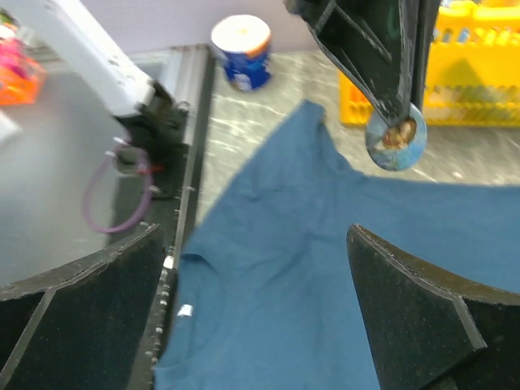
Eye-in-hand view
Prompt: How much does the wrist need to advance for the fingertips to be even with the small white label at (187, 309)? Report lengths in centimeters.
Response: Looks like 8.4cm.

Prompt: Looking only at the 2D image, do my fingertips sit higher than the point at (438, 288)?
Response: Yes.

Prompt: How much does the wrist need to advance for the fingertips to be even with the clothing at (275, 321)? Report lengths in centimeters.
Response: Looks like 6.6cm.

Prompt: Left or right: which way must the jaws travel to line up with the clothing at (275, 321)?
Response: The answer is right.

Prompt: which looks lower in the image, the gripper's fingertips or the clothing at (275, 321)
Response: The clothing at (275, 321) is lower in the image.

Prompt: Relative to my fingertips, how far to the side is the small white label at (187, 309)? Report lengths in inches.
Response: Roughly 4.3in to the left for the small white label at (187, 309).

